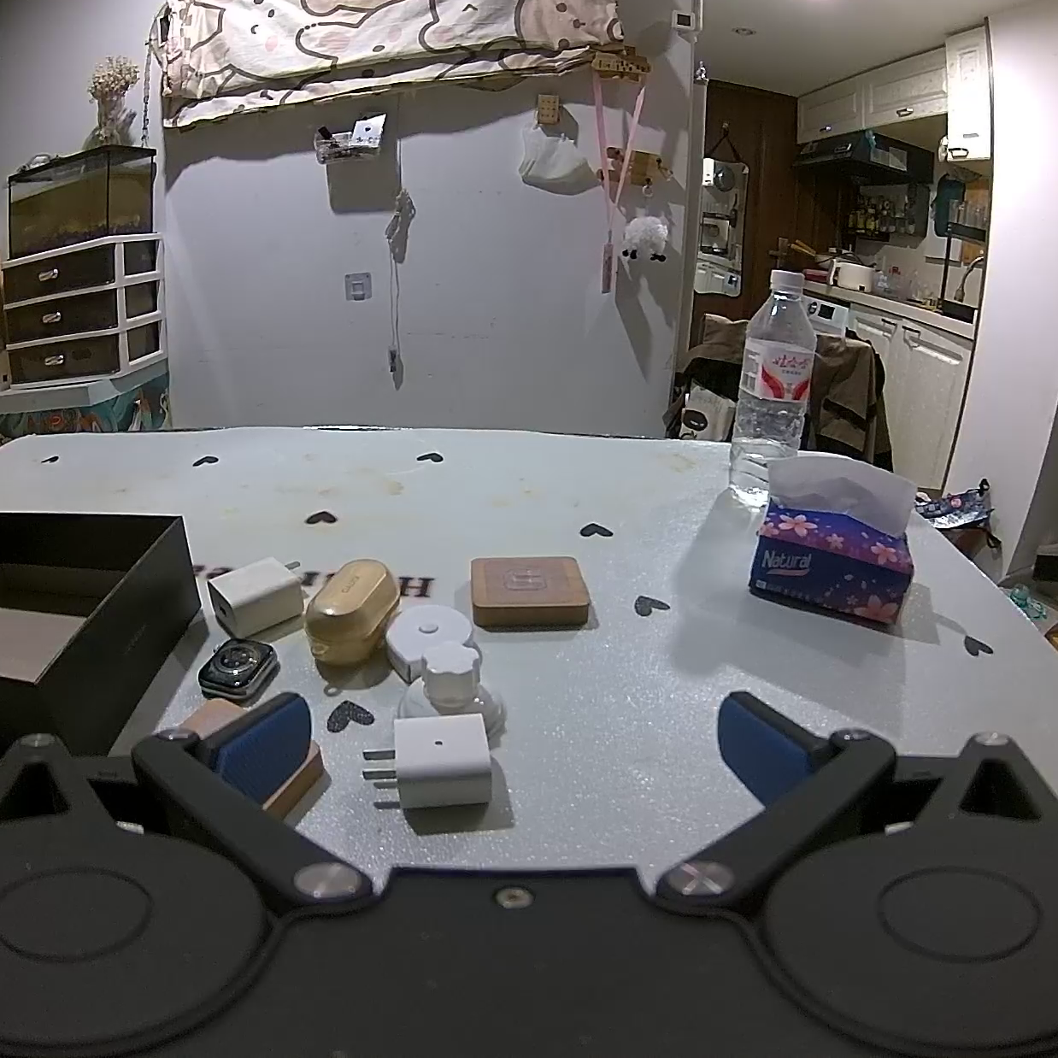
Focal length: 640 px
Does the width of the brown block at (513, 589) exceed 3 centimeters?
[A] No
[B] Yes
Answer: [B] Yes
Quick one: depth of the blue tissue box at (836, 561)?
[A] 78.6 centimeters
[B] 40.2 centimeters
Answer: [B] 40.2 centimeters
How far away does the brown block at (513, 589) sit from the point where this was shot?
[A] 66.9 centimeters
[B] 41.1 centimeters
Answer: [B] 41.1 centimeters
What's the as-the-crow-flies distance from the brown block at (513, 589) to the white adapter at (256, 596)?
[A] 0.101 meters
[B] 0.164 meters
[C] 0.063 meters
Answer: [B] 0.164 meters
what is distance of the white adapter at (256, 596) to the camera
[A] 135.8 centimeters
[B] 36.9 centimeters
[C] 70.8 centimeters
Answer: [B] 36.9 centimeters
